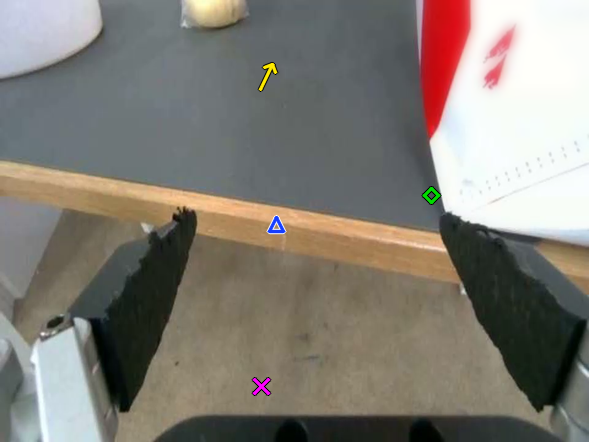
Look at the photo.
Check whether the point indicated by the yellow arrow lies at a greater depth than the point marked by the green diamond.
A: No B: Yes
B

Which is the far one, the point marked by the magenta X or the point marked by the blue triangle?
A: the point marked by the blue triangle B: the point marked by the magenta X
B

